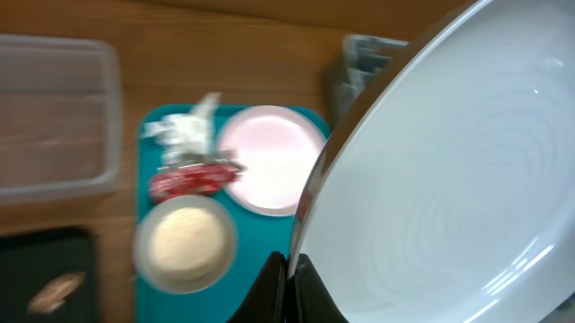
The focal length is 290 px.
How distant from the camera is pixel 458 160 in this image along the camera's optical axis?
4.23 inches

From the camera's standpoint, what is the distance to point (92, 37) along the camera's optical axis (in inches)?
18.39

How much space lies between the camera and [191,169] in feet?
1.22

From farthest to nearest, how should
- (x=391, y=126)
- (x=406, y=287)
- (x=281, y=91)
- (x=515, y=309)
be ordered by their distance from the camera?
(x=281, y=91)
(x=515, y=309)
(x=406, y=287)
(x=391, y=126)

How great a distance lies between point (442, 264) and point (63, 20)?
60.9 centimetres

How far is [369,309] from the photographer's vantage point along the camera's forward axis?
0.12 meters

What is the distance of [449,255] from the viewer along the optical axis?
13.7cm

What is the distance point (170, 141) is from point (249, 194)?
13.9 centimetres

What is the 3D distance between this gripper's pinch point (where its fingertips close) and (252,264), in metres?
0.35

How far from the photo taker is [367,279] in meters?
0.11

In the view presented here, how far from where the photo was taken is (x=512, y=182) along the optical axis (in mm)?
128

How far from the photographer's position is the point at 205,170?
0.38m

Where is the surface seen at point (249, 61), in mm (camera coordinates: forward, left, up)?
(541, 72, 188)

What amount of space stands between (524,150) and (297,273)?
110mm

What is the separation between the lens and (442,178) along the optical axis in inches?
4.29

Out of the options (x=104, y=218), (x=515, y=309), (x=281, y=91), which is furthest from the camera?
(x=281, y=91)

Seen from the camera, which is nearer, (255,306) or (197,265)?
(255,306)

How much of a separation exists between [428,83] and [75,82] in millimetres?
478

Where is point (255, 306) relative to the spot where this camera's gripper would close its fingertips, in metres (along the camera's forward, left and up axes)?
(-0.035, 0.006, 0.004)

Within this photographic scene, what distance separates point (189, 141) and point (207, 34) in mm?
229

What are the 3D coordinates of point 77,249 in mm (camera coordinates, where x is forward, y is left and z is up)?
(367, 268, -111)

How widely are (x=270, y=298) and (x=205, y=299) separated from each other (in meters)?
0.38

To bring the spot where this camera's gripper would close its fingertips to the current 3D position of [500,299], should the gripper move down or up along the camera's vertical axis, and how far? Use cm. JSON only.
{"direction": "down", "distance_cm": 4.2}

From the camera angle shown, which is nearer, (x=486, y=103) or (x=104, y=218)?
(x=486, y=103)

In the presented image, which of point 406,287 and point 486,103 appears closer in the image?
point 486,103

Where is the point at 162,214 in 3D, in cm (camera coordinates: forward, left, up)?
(38.6, 16.8, -7.0)

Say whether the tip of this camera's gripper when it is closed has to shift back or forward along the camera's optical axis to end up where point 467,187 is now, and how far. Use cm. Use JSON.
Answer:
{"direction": "forward", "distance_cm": 2.3}
